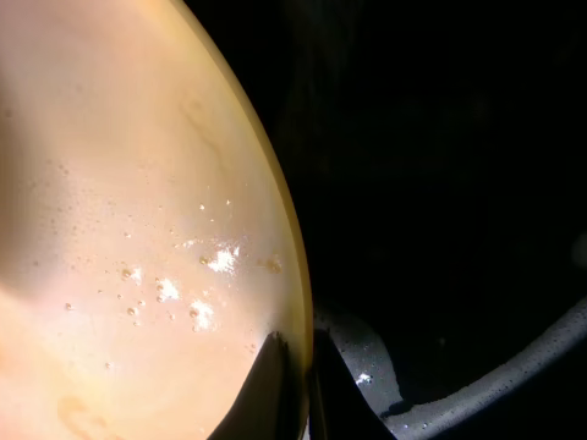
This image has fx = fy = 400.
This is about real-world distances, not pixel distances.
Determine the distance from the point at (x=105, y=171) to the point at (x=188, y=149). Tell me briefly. Around 2.1 centimetres.
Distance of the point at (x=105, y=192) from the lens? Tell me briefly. About 9.2 centimetres.
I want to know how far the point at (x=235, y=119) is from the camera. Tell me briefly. Somewhere near 8.1 centimetres.
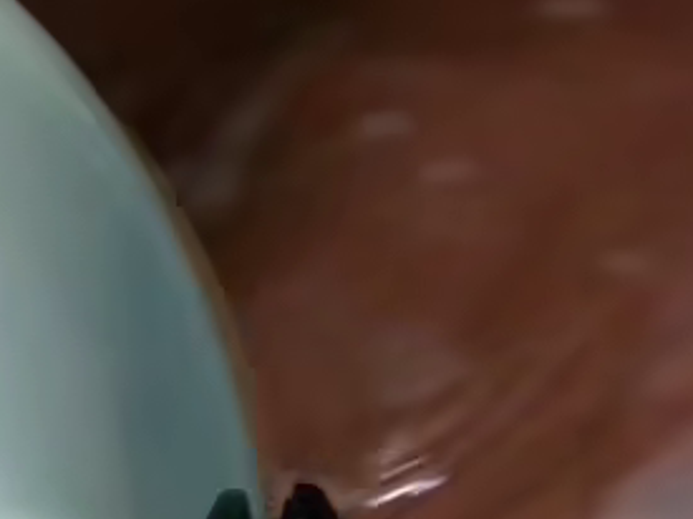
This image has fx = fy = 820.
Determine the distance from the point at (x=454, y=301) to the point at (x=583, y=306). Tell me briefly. Around 3.3 centimetres.
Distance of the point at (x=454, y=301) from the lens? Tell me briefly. About 22.9 centimetres.
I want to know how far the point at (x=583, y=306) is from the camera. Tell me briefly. Somewhere near 22.3 centimetres.
